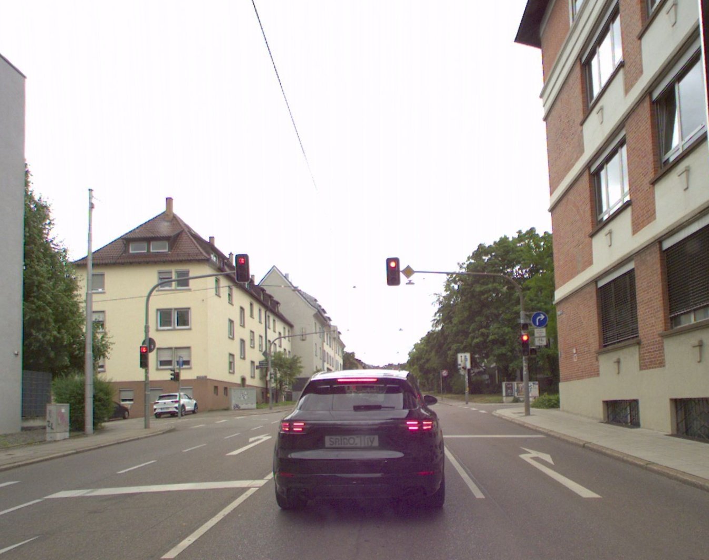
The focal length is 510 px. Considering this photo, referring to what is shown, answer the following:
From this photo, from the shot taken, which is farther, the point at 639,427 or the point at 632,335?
the point at 632,335

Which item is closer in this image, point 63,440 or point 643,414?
point 643,414

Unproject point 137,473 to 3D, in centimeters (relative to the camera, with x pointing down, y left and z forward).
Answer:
(349, 395, 916)

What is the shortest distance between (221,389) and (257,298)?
13566 mm

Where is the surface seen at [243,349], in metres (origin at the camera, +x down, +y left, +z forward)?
(6.45, 10.11, 47.39)

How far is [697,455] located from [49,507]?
10.1m

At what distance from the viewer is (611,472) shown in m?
7.61

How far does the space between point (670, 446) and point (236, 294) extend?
4061 cm

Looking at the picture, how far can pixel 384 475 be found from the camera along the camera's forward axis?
5.07 m

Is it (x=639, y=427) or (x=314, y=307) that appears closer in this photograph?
(x=639, y=427)

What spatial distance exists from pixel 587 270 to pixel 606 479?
1065cm

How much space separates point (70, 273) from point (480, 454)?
18949 mm

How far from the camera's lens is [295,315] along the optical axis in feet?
230

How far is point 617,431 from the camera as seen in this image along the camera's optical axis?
11820mm

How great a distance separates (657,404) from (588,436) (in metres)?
1.95

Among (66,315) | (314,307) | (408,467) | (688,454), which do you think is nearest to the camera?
(408,467)

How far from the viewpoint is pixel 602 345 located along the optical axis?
15355 mm

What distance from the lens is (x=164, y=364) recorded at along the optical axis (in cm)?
3830

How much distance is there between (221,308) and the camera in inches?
1648

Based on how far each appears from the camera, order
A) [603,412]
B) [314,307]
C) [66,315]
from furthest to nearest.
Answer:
[314,307], [66,315], [603,412]

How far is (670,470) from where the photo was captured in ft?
23.5

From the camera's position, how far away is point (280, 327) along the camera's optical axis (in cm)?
6306

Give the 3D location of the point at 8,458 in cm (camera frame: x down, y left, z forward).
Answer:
(418, 813, 1206)
